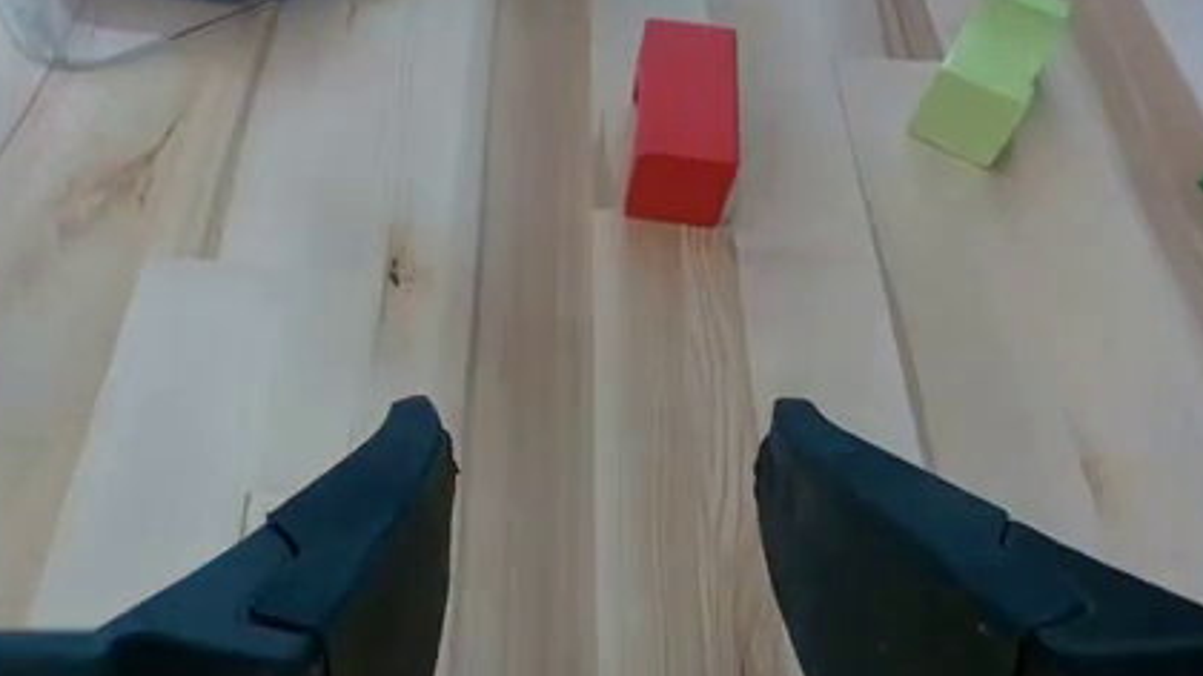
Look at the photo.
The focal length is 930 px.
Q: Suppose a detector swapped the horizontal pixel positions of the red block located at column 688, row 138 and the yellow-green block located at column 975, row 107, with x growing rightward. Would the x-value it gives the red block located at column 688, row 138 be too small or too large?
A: too large
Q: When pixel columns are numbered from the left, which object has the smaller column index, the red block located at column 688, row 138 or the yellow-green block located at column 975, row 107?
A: the red block
